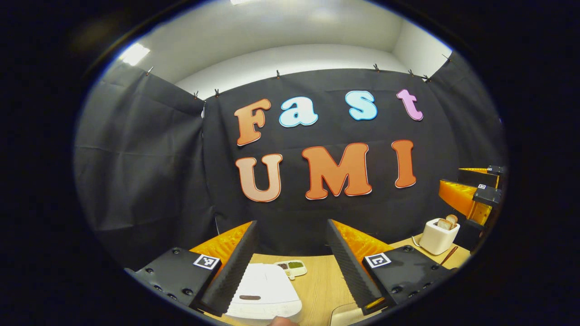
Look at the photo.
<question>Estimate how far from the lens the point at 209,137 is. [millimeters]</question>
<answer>1004 millimeters</answer>
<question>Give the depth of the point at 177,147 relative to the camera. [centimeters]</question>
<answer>74 centimeters</answer>
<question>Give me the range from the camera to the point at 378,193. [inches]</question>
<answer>25 inches</answer>
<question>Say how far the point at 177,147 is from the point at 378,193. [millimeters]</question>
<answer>1244 millimeters</answer>
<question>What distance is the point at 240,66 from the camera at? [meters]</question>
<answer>1.09 meters</answer>
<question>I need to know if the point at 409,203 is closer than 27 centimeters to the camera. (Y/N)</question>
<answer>N</answer>
